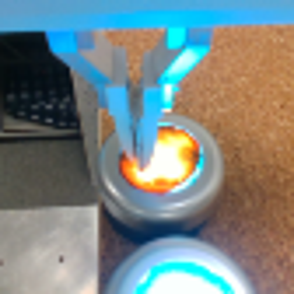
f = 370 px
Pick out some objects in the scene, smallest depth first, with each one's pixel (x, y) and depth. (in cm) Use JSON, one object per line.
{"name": "round grey button device", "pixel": [166, 264], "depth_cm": 15.8}
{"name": "round grey button device", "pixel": [194, 197], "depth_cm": 17.6}
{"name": "silver metal plate", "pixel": [54, 250], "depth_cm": 61.8}
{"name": "black keyboard", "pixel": [33, 92], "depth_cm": 150.8}

